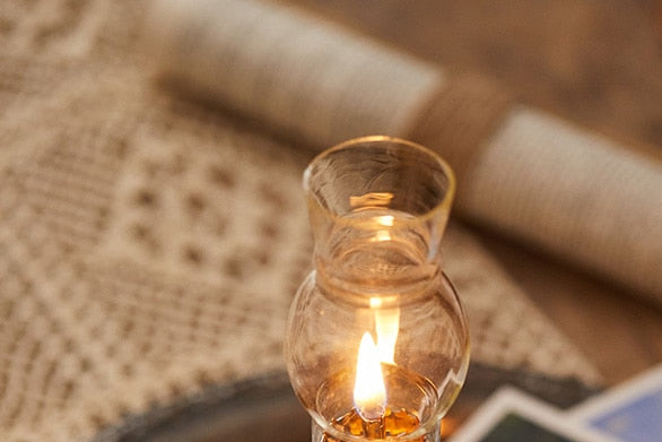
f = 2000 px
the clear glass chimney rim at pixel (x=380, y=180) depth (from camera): 22.6 in
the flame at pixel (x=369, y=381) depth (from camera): 22.0 in
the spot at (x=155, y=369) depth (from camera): 31.0 in
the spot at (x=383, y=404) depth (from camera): 22.1 in
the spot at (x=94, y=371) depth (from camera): 30.9 in
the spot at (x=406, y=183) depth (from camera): 22.5 in
